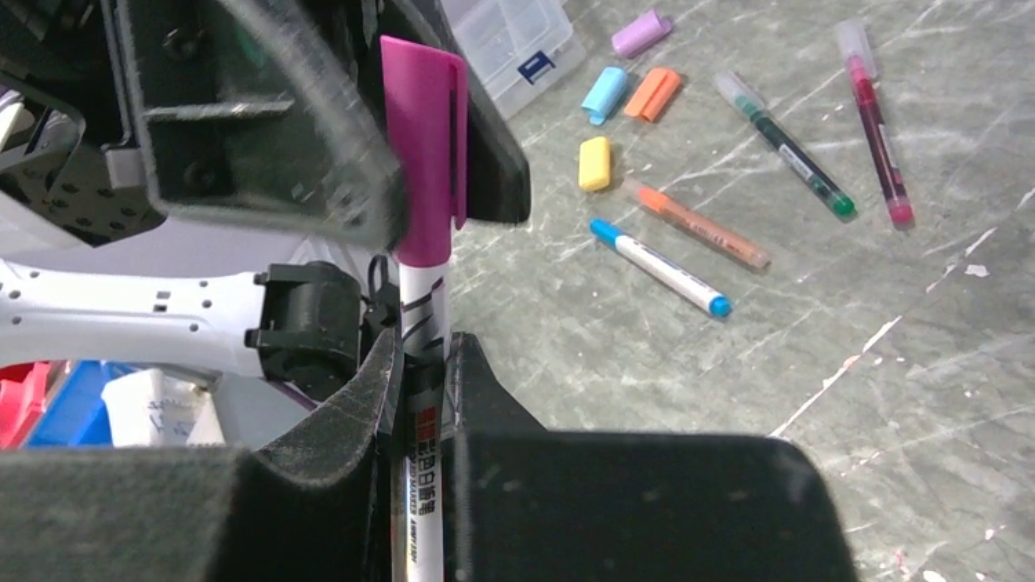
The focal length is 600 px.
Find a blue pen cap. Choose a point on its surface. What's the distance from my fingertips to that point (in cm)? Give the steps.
Where the fingertips would meet: at (437, 345), depth ≈ 14.9 cm
Blue pen cap: at (606, 93), depth ≈ 47.4 cm
Forward = object depth - fingertip depth = 47.4 - 14.9 = 32.5 cm
Right of the fingertips ≈ 12.1 cm
Down from the fingertips ≈ -15.9 cm
Distance = sqrt(forward^2 + right^2 + down^2) = sqrt(32.5^2 + 12.1^2 + (-15.9)^2) = 38.2 cm
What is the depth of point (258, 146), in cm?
12.5
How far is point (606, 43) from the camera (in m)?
0.522
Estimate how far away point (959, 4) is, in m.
0.337
